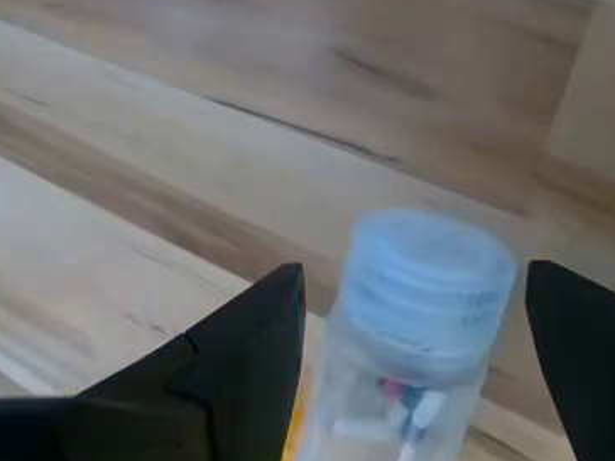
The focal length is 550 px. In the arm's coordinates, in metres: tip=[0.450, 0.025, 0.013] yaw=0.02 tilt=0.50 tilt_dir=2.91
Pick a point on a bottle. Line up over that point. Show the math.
Bottle: at (431, 271)
Spot straight below the gripper: (438, 270)
Gap right in the image ≈ -0.002 m
Gap up in the image ≈ 0.000 m
Image right, in the arm's axes = (cos(yaw), sin(yaw)) = (cos(0.02), sin(0.02)) = (1.000, 0.020)
Image up, in the arm's axes = (-sin(yaw), cos(yaw)) = (-0.020, 1.000)
Move = gap right * image right + gap up * image up = -0.002 * (1.000, 0.020) + 0.000 * (-0.020, 1.000) = (-0.002, 0.000) m
Target = tip + move = (0.450, 0.025) + (-0.002, 0.000) = (0.448, 0.025) m
Length of the move = sqrt((-0.002)^2 + 0.000^2) = 0.002 m
Lined up to begin with (within 0.02 m)? 0.002 < 0.02, so yes
